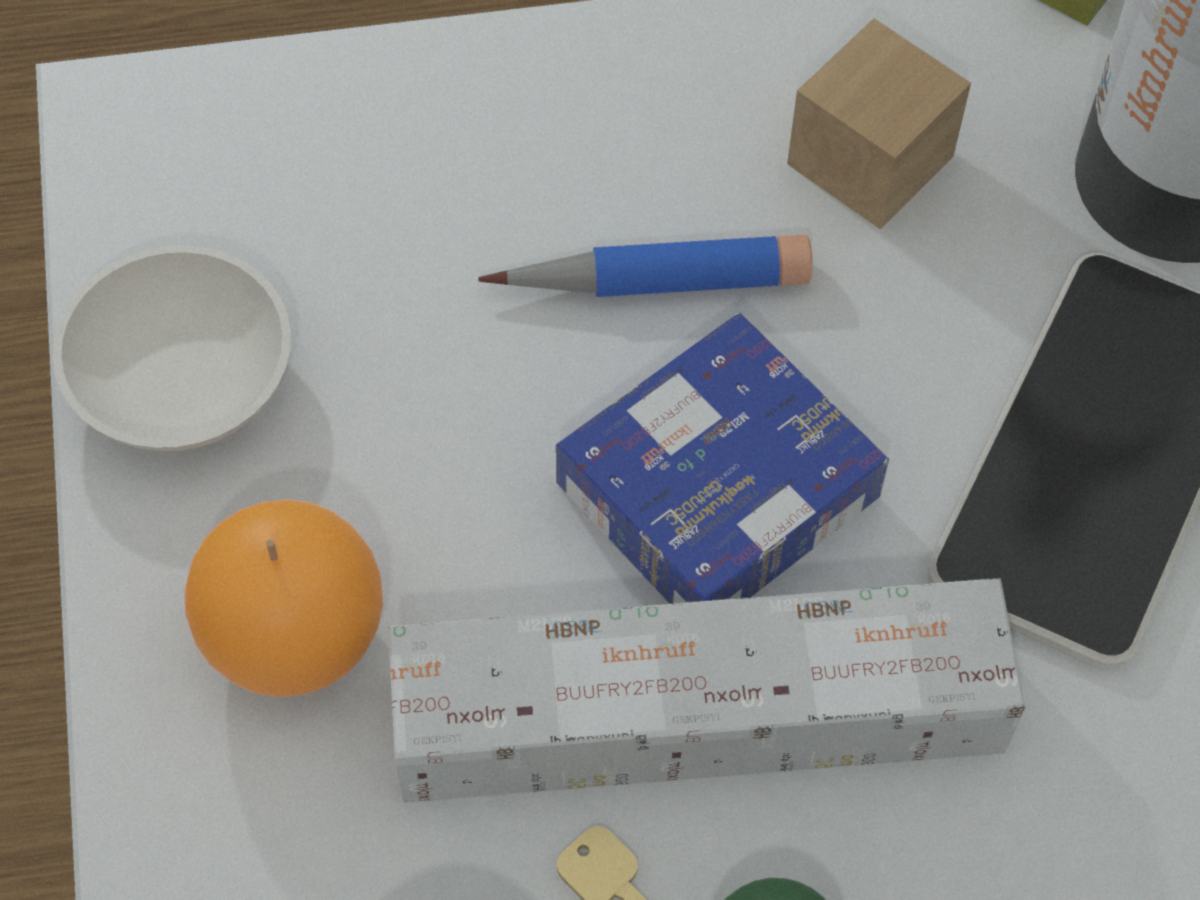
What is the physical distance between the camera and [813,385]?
0.786 m

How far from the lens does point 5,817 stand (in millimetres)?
1559

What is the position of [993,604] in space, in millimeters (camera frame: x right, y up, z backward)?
(125, -49, -734)

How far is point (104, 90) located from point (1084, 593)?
16.17 inches

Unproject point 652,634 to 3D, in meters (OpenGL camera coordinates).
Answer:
(0.017, -0.058, -0.728)

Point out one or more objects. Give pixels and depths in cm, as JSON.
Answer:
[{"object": "bowl", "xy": [172, 347], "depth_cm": 82.0}]

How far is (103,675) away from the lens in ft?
2.503

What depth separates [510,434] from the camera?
809 mm

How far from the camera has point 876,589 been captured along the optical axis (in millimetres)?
736

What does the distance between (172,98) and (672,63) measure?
19.1 cm

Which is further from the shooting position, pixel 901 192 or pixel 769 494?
pixel 901 192

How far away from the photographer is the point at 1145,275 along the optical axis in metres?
0.834

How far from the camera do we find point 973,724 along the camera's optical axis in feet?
2.385

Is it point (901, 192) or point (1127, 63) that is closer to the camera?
point (1127, 63)

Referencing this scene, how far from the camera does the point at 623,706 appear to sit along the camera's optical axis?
0.716 meters

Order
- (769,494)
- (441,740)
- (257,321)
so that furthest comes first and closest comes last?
(257,321)
(769,494)
(441,740)

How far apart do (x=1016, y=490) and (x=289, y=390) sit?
0.840 ft

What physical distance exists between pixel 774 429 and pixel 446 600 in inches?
4.90
